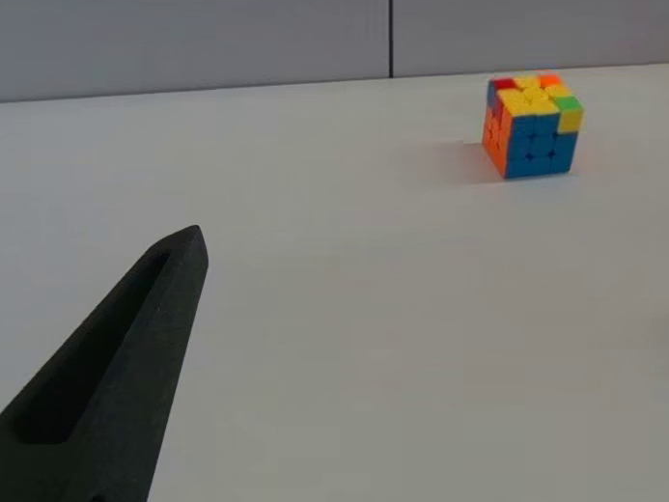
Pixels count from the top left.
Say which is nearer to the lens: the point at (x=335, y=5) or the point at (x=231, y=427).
The point at (x=231, y=427).

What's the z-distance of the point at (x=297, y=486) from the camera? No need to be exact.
30cm.

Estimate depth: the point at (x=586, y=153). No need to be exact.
49cm.

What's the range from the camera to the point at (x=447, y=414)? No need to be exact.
32cm.

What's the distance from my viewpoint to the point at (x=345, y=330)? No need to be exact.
37cm.

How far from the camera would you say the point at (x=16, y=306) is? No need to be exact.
41cm.

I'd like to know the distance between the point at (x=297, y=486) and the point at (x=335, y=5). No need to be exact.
42cm.

